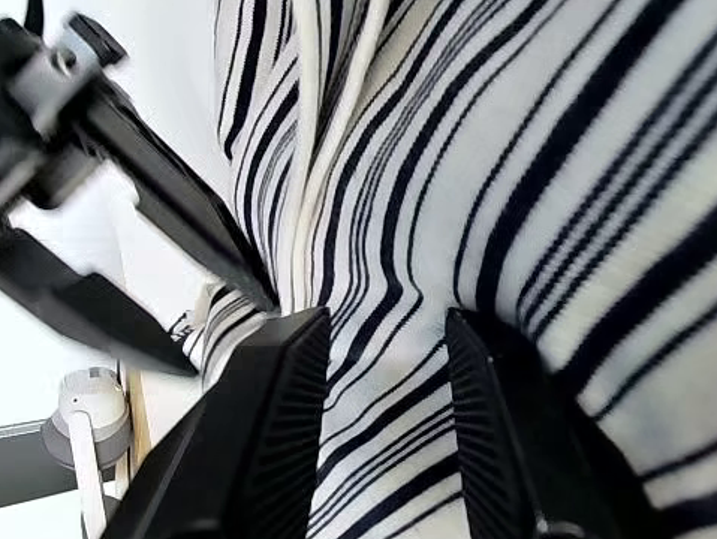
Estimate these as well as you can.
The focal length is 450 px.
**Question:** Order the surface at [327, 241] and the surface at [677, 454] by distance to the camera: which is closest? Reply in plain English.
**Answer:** The nearer one is the surface at [677, 454].

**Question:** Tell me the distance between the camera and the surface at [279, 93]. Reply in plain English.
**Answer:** Around 14 cm.

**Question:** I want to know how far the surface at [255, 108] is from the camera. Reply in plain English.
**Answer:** About 15 cm from the camera.

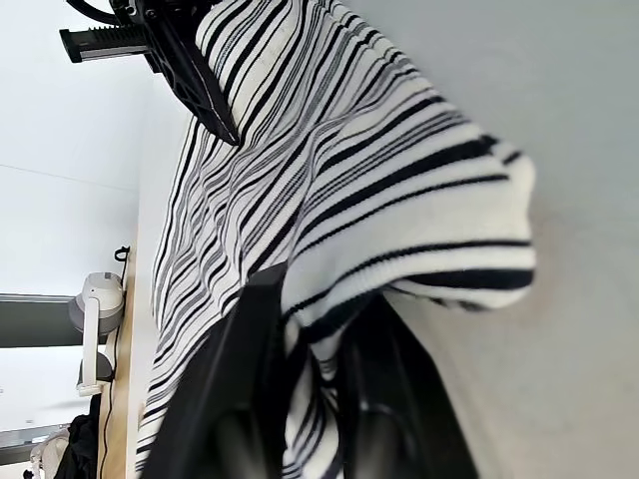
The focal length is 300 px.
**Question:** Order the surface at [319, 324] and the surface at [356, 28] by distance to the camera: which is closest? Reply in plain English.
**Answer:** The nearer one is the surface at [319, 324].

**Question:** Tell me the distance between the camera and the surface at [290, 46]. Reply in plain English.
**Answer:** Around 15 cm.

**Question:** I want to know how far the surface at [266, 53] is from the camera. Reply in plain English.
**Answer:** About 16 cm from the camera.

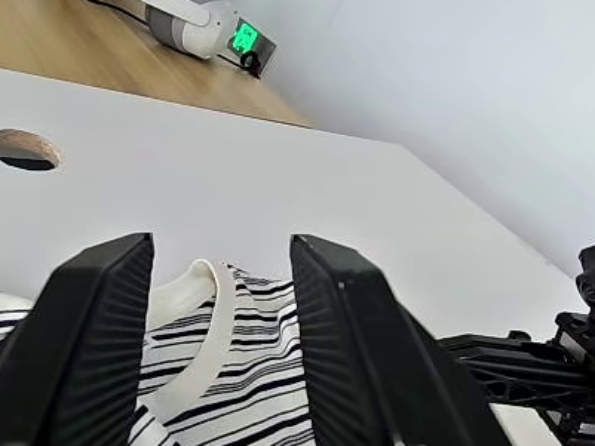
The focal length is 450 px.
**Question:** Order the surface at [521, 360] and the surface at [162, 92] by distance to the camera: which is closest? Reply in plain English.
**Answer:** The nearer one is the surface at [521, 360].

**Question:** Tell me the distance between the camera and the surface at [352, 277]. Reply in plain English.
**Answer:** Around 7 cm.

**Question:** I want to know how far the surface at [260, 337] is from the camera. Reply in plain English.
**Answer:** About 27 cm from the camera.

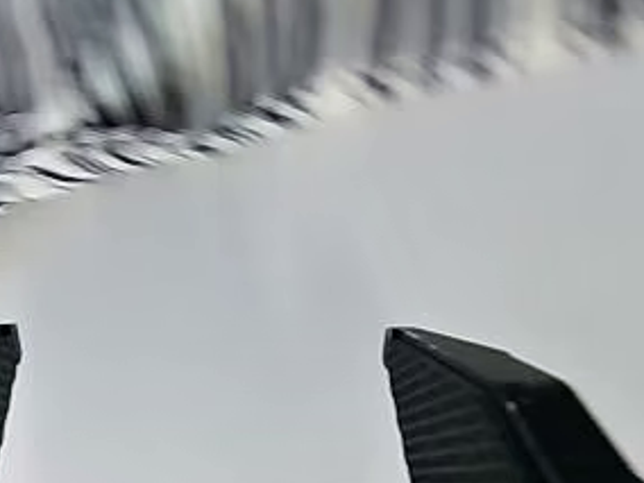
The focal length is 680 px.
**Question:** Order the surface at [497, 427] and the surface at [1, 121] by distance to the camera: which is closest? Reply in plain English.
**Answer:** The nearer one is the surface at [497, 427].

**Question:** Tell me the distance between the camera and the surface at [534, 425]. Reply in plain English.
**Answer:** Around 7 cm.

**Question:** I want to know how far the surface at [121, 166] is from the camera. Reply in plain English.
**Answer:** About 19 cm from the camera.

